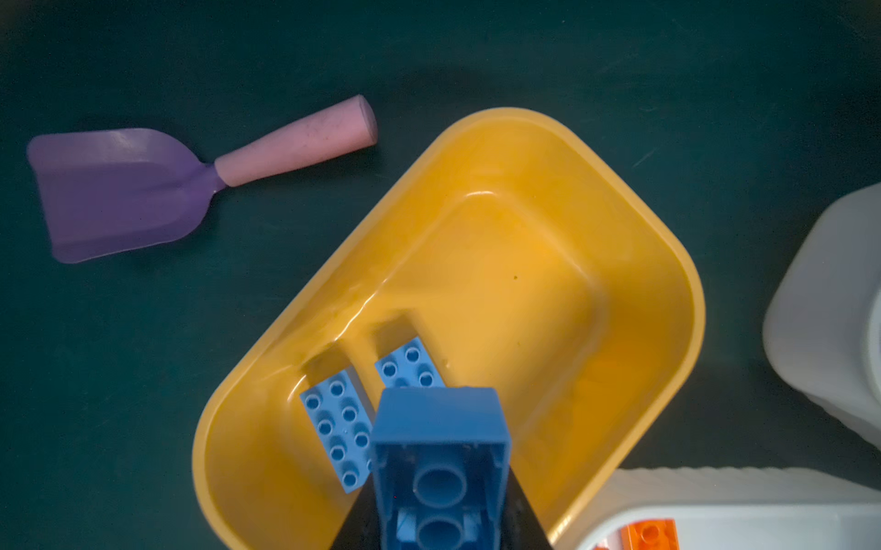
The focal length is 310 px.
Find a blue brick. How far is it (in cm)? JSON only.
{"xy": [405, 367], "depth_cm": 19.4}
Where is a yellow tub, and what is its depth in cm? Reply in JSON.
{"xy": [512, 256], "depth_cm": 21.1}
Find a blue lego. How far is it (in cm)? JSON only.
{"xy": [335, 402], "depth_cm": 18.7}
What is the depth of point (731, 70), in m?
0.223
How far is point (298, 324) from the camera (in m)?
0.151
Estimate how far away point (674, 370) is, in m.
0.151
